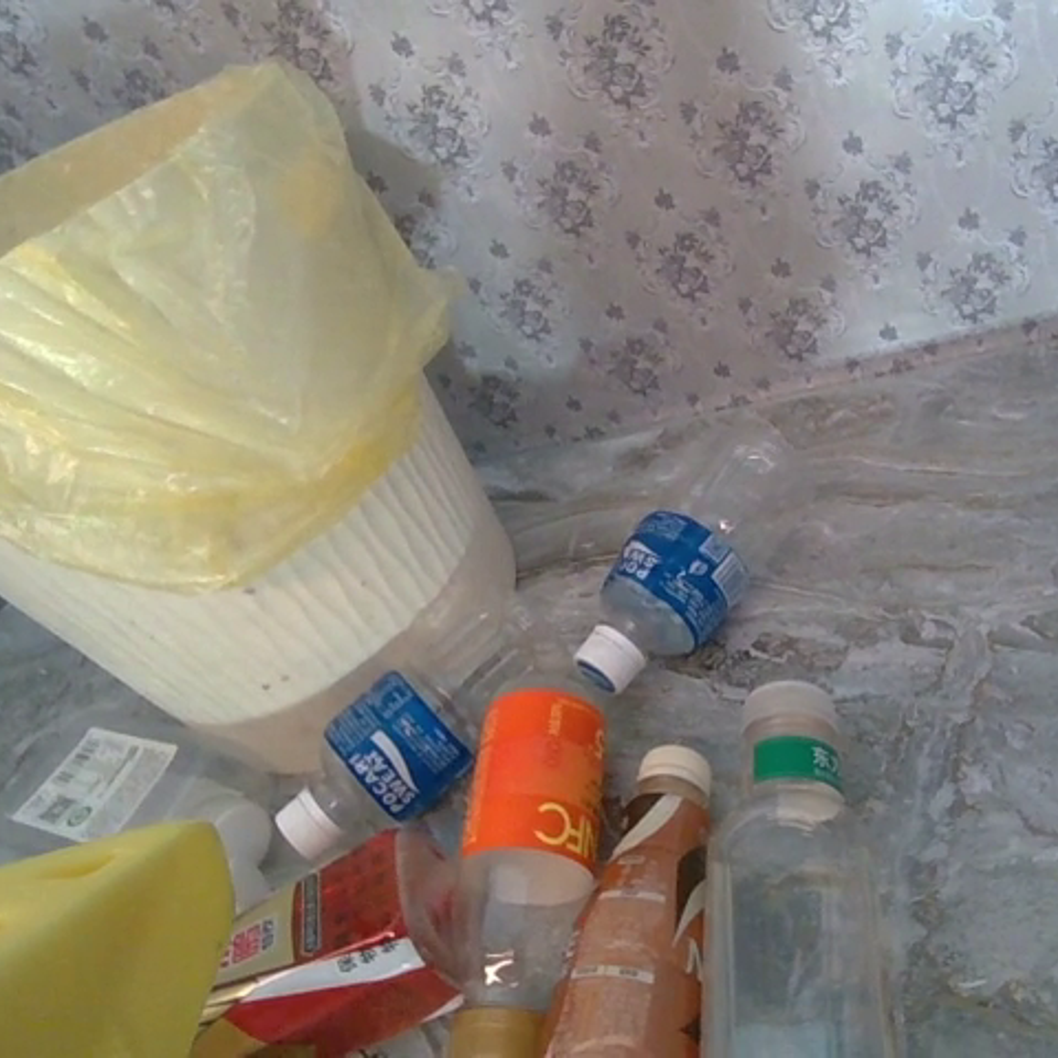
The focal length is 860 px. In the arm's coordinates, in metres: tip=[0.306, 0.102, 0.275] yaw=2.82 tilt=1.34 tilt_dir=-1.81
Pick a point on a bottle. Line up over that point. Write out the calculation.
Bottle: at (787, 990)
Where the gripper would land: below the picture
Gap right in the picture ≈ -0.029 m
Gap up in the picture ≈ 0.072 m
Picture right, in the arm's axes = (cos(yaw), sin(yaw)) = (cos(2.82), sin(2.82)) = (-0.949, 0.316)
Picture up, in the arm's axes = (-sin(yaw), cos(yaw)) = (-0.316, -0.949)
Move = gap right × picture right + gap up × picture up = -0.029 × (-0.949, 0.316) + 0.072 × (-0.316, -0.949) = (0.005, -0.077) m
New position = tip + move = (0.306, 0.102) + (0.005, -0.077) = (0.311, 0.025) m
Length of the move = √(0.005² + (-0.077)²) = 0.077 m
Lined up already (within 0.02 m)? 0.077 ≥ 0.02, so no
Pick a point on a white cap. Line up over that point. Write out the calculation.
White cap: at (607, 660)
Where the gripper would land: below the picture
Gap right in the picture ≈ -0.093 m
Gap up in the picture ≈ 0.232 m
Picture right, in the arm's axes = (cos(yaw), sin(yaw)) = (cos(2.82), sin(2.82)) = (-0.949, 0.316)
Picture up, in the arm's axes = (-sin(yaw), cos(yaw)) = (-0.316, -0.949)
Move = gap right × picture right + gap up × picture up = -0.093 × (-0.949, 0.316) + 0.232 × (-0.316, -0.949) = (0.015, -0.250) m
New position = tip + move = (0.306, 0.102) + (0.015, -0.250) = (0.321, -0.148) m
Length of the move = √(0.015² + (-0.250)²) = 0.250 m
Lined up already (within 0.02 m)? 0.250 ≥ 0.02, so no
